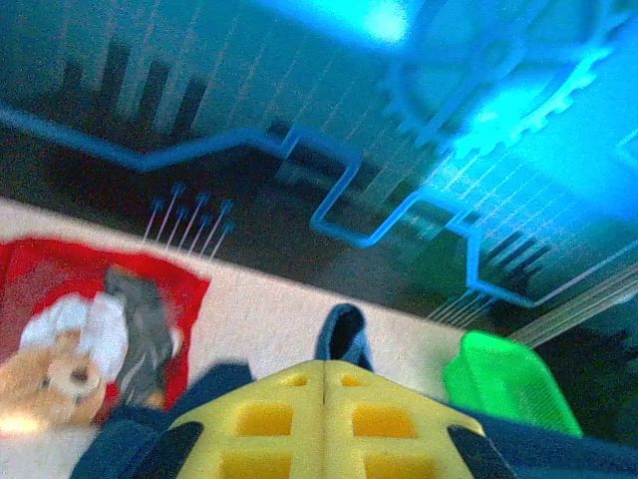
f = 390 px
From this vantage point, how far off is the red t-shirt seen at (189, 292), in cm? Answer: The depth is 55.3 cm.
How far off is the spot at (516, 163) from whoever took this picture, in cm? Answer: Its depth is about 58.1 cm.
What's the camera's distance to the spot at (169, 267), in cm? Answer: It's roughly 58.4 cm from the lens.
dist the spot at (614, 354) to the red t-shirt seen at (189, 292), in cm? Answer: They're about 85.1 cm apart.
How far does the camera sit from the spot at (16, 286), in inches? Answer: 17.6 in from the camera.
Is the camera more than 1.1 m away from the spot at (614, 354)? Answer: No.
